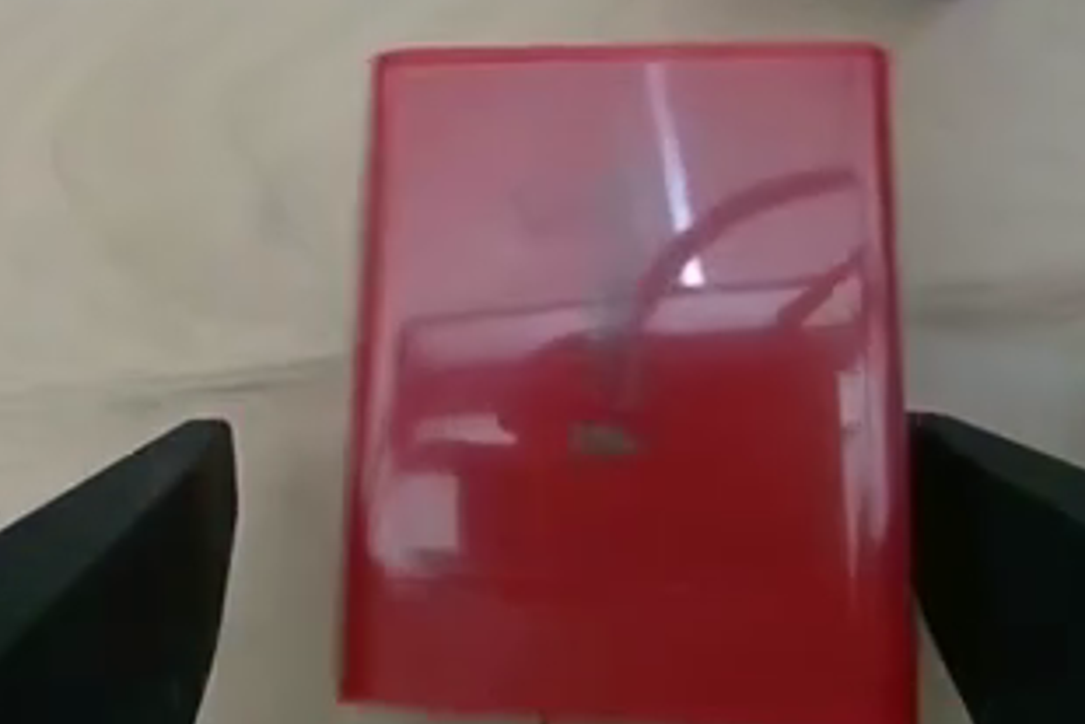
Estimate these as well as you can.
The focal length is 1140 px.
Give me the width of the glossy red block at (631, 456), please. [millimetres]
About 50 millimetres across.
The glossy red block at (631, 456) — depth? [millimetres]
The camera is 104 millimetres from the glossy red block at (631, 456).
